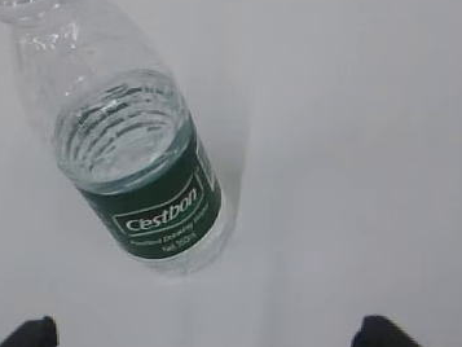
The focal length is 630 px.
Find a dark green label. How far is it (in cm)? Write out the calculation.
Location: (158, 218)
Edges: (111, 232), (213, 176)
Size in pixels = sqrt((213 - 111)^2 + (232 - 176)^2) = 116 px
Physical size: about 5.3 cm
Depth = focal length * physical size / size in pixels = 630 * 5.3 / 116 = 28.8 cm
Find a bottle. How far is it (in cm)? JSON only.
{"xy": [101, 97], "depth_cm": 23.6}
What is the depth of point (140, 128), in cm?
24.8
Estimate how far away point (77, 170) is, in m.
0.254
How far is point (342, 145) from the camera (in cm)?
33.8
